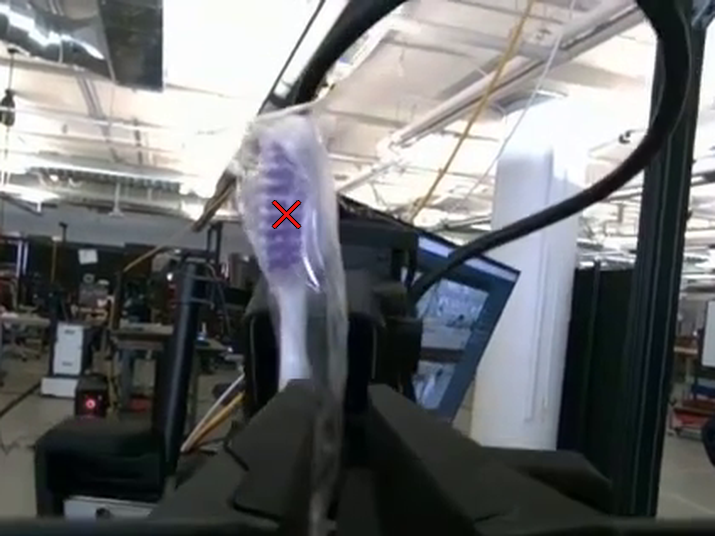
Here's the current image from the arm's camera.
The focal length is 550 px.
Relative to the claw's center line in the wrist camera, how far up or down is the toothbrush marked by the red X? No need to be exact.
You need 4 cm up.
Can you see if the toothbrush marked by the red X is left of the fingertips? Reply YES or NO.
YES
